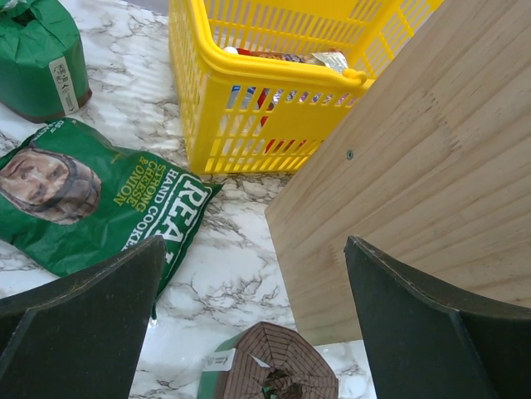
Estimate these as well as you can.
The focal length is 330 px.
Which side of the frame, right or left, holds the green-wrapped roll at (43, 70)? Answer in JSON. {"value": "left"}
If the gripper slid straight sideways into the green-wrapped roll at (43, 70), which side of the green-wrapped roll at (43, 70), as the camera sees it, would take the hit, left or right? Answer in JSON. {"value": "right"}
